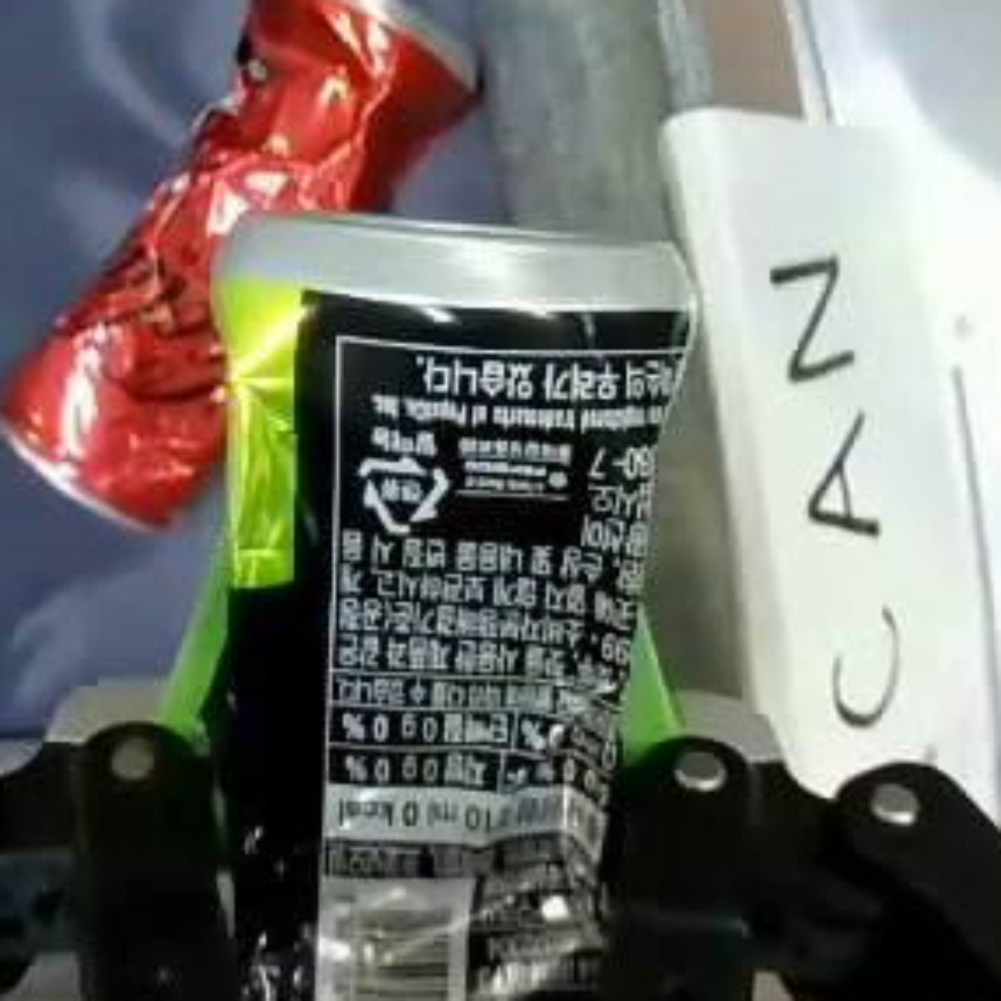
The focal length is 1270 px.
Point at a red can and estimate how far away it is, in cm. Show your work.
Position in the image: (348, 85)
Edges: (56, 480), (396, 0)
Size in the image = √((396 - 56)² + (480 - 0)²) = 588 px
True size ≈ 12.8 cm
Distance = focal length × true size / size in the image = 1270 × 12.8 / 588 = 27.6 cm
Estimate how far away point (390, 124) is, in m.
0.28
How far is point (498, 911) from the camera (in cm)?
11.2
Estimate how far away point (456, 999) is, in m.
0.11
